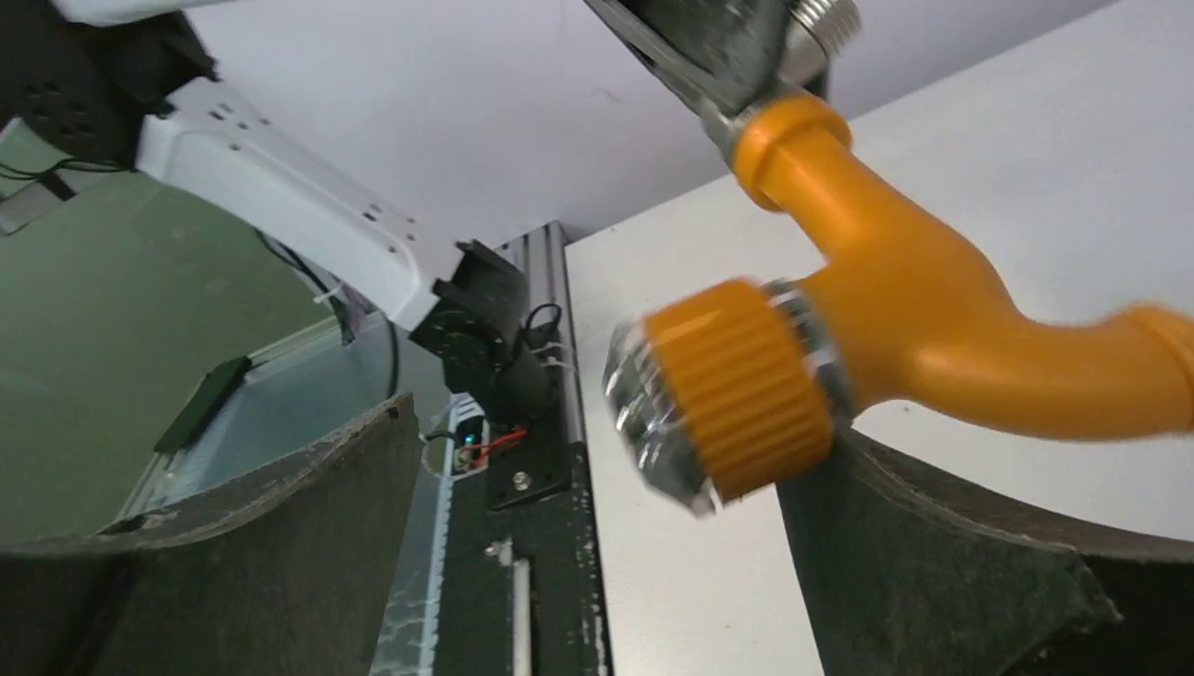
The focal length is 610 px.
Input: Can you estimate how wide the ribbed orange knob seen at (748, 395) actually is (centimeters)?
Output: Somewhere near 2.0 cm.
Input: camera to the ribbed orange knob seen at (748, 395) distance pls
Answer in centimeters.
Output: That's 9.3 cm.
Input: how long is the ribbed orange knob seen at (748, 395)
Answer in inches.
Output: It's about 1.3 in long.
